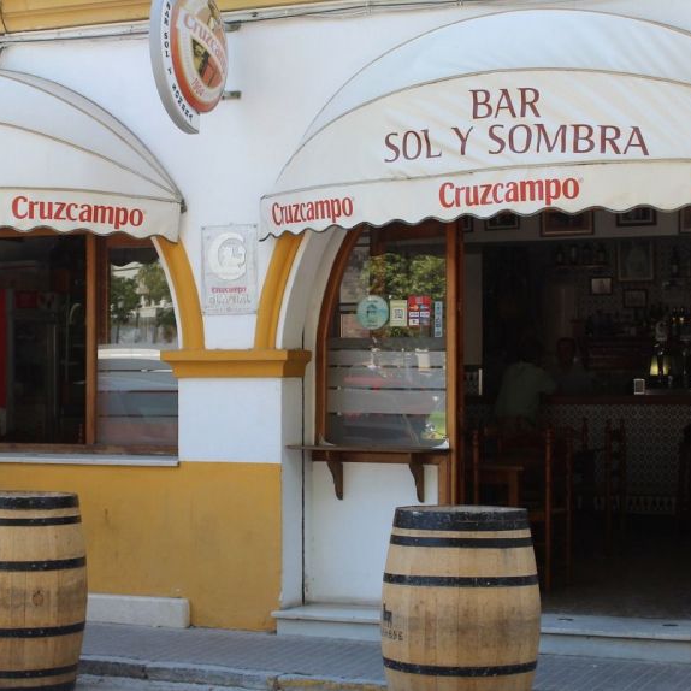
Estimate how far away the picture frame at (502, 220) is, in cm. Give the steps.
Edges: (484, 222), (520, 220)
True size: about 34.2 cm
Apparent size = sqrt((520 - 484)^2 + (222 - 220)^2) = 36 px
Focal length: about 1310 px
Depth = focal length * true size / apparent size = 1310 * 34.2 / 36 = 1244.5 cm
